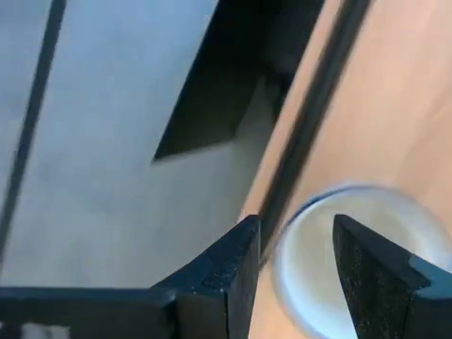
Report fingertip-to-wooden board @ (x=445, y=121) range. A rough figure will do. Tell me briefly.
The wooden board sits 0.19m from the gripper's fingertips.
